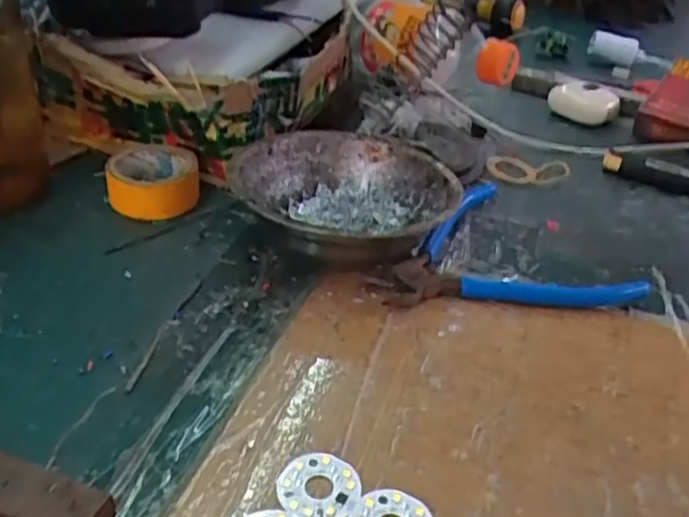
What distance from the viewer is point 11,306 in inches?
13.38

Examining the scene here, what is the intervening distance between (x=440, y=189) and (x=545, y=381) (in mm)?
133

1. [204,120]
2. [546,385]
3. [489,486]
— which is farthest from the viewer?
[204,120]

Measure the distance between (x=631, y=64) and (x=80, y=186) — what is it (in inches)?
22.20

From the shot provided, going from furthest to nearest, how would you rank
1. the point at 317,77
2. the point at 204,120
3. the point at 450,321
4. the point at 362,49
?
1. the point at 362,49
2. the point at 317,77
3. the point at 204,120
4. the point at 450,321

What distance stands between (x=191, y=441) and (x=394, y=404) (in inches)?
3.38

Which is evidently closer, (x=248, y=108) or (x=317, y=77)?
(x=248, y=108)

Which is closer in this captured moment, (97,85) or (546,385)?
(546,385)

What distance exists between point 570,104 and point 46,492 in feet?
1.632

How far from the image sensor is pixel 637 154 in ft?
1.698

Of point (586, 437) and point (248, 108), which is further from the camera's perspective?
point (248, 108)

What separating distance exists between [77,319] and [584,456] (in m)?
0.238

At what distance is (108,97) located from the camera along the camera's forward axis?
0.444 metres

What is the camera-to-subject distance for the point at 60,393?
29.7 centimetres

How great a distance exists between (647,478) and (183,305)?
224 millimetres

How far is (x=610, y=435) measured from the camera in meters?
0.297

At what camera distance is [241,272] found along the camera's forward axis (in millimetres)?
377

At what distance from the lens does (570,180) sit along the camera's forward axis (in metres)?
0.489

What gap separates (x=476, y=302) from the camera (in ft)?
1.195

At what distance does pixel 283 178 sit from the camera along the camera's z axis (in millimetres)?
431

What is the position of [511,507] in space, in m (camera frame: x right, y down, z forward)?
(0.063, 0.093, 0.262)

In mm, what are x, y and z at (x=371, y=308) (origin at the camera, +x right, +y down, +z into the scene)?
(14, 25, 355)

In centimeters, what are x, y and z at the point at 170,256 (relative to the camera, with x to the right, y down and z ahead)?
(-9.6, -0.1, 38.8)
